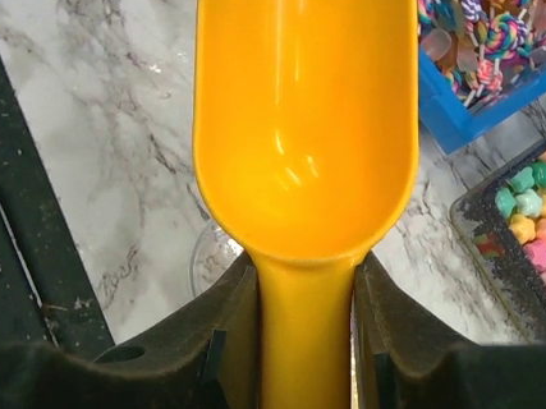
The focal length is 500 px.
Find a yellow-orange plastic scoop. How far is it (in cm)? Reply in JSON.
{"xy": [304, 136], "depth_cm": 14.3}
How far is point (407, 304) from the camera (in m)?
0.097
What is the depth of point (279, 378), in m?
0.113
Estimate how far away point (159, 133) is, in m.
0.334
